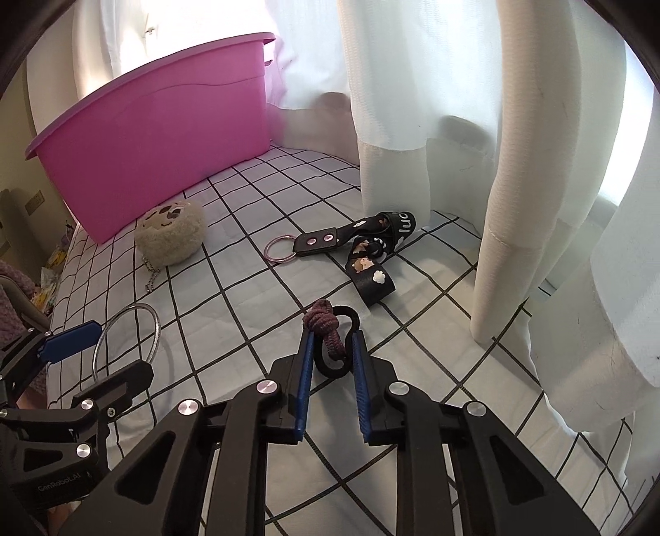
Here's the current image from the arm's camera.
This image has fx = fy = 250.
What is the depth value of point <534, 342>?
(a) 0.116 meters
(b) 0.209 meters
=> (a)
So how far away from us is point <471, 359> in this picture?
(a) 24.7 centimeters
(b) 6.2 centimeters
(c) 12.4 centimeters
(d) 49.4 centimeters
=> (c)
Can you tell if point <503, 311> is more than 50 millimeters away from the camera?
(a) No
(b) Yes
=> (b)
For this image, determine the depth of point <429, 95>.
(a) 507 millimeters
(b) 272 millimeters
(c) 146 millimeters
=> (c)
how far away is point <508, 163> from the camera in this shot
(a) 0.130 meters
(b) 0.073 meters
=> (b)
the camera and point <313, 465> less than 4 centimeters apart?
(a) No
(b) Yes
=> (a)
